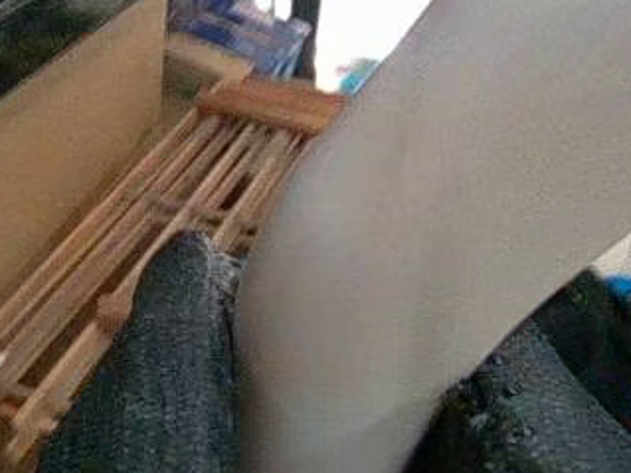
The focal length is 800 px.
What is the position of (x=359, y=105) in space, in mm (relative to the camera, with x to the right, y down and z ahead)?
(4, -11, 68)

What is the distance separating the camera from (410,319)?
0.066 metres

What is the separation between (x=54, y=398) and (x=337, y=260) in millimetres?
565

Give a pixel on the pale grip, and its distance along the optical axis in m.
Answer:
[537, 143], 0.062 m

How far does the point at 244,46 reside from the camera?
3.695 feet

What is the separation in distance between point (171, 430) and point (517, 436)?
27 millimetres

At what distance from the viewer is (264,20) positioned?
1.197 metres

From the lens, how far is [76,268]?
69.6 centimetres

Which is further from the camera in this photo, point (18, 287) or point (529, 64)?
point (18, 287)

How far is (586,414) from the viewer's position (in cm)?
7.0

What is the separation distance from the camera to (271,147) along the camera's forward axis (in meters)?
0.907

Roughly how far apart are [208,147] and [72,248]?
23.9 centimetres

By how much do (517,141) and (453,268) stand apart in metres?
0.011

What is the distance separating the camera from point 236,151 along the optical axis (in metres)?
0.886

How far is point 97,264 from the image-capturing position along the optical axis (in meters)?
0.708

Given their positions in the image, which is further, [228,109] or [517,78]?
[228,109]

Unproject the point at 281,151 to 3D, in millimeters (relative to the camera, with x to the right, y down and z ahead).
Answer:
(-39, -96, 902)

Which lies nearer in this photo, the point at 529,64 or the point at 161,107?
the point at 529,64
